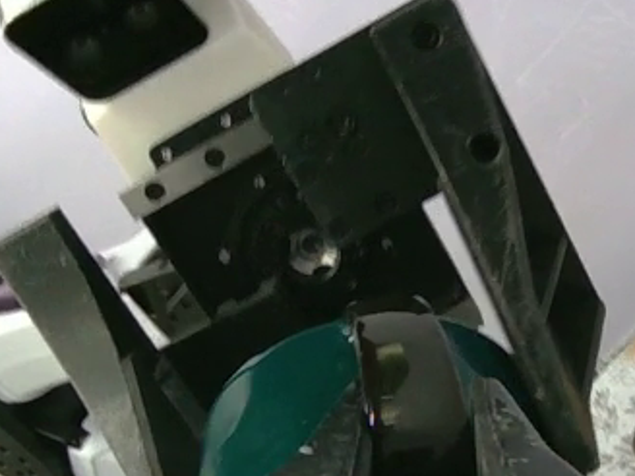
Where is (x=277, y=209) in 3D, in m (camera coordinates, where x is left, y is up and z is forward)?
(0.011, 0.008, 0.256)

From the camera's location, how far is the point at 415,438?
0.378 feet

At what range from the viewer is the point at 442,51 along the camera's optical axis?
211mm

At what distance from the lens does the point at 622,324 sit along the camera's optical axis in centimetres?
79.7

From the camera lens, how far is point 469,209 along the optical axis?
202 mm

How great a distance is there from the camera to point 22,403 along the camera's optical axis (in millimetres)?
534

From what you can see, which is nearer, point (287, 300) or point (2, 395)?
point (287, 300)

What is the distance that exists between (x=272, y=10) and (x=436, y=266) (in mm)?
526

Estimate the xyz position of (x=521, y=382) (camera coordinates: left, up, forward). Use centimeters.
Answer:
(-4.4, -3.1, 17.6)

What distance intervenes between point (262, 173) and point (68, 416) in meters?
0.35

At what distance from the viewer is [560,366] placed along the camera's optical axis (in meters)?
0.18

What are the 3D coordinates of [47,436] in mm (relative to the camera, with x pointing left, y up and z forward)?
(166, -125, 542)

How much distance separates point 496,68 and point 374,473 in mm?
669

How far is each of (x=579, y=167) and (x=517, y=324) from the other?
0.61m

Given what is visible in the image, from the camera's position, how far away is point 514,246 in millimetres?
193

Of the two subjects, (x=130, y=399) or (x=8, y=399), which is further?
(x=8, y=399)

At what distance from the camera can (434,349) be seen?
12.4cm

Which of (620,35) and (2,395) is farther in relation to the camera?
(620,35)

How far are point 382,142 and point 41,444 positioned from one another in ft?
1.28

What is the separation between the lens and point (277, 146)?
235 millimetres

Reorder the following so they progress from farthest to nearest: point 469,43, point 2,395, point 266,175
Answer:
point 2,395, point 266,175, point 469,43

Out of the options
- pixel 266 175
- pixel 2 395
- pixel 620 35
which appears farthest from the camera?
pixel 620 35

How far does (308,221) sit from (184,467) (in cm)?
8.2
